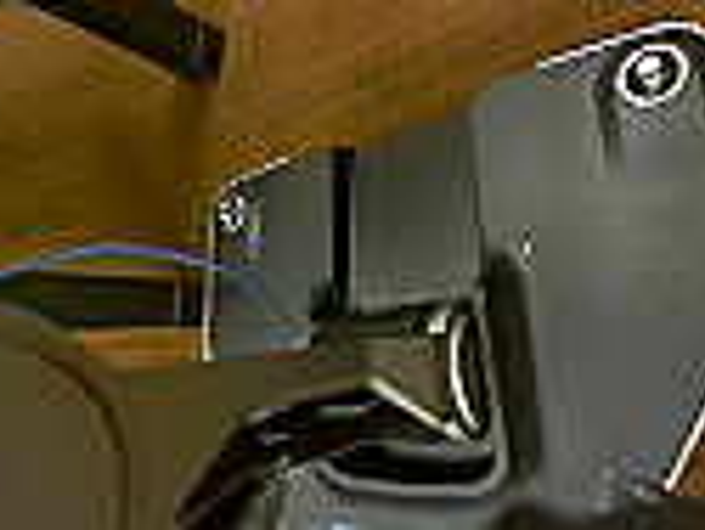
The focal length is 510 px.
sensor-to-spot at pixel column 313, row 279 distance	0.634m
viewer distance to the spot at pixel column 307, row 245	0.652m
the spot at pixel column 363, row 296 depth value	0.624m
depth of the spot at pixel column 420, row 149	0.631m
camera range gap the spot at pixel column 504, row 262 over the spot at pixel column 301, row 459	0.168m
